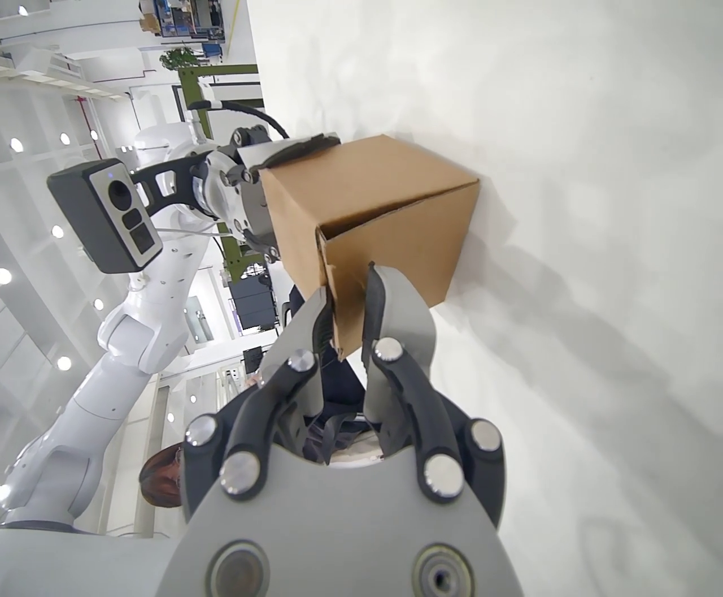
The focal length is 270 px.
Q1. Check which of the carton located at (395, 186) and the point at (225, 500) is farther from the camera.
A1. carton located at (395, 186)

Q2. I'd like the distance from the camera to the point at (293, 163). (Unit: inches) Digits only.
A2. 5.7

Q3. Distance of the point at (567, 458) from the lens (inches)? Digits only.
A3. 4.5

Q4. The point at (163, 514) closer than the point at (79, 78)?
A4. yep

Q5. The carton located at (395, 186) from the point at (293, 163), distance (inches)? Digits only.
A5. 2.4

Q6. As seen in the photo, which lies farther from the camera: the point at (191, 351) or the point at (410, 423)?
A6. point at (191, 351)

Q7. Can you measure the point at (79, 78) to the point at (191, 351) (inches)? Digits only.
A7. 231.5

